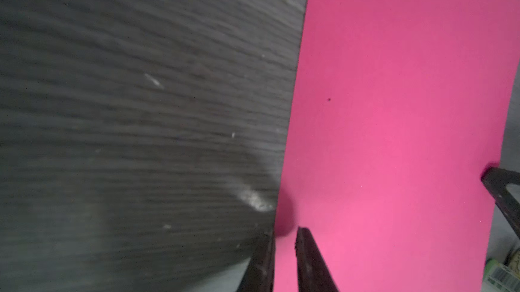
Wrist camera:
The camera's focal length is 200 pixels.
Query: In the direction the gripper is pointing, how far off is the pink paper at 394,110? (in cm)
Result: 3.7 centimetres
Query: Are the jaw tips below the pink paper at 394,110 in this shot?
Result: yes
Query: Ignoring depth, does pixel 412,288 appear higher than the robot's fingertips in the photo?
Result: no
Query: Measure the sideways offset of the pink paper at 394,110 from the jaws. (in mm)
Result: 60 millimetres to the right
